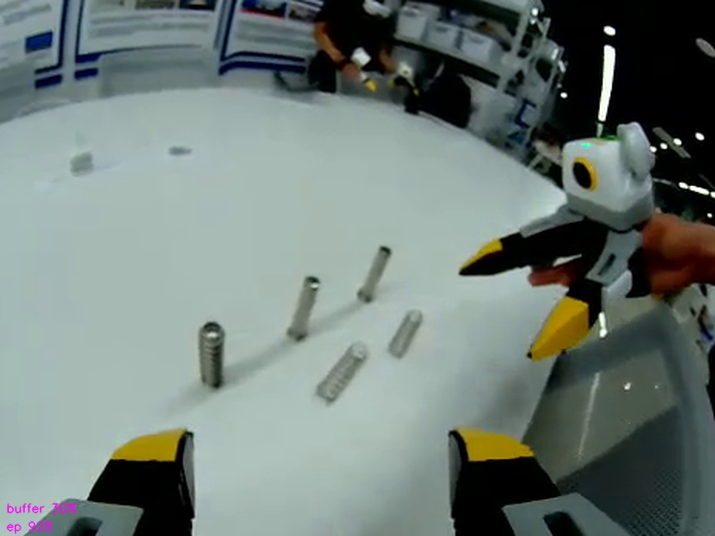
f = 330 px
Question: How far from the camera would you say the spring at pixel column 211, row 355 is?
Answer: roughly 17.0 cm

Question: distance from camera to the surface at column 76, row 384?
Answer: roughly 15.0 cm

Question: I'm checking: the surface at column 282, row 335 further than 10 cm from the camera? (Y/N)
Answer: Y

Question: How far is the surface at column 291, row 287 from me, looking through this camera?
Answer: roughly 29.5 cm

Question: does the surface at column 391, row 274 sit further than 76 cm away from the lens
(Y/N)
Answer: N

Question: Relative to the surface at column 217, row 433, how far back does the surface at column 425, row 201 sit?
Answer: roughly 39.1 cm

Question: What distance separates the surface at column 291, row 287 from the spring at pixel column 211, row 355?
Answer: roughly 13.1 cm

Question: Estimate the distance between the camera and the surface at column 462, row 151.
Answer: roughly 110.5 cm

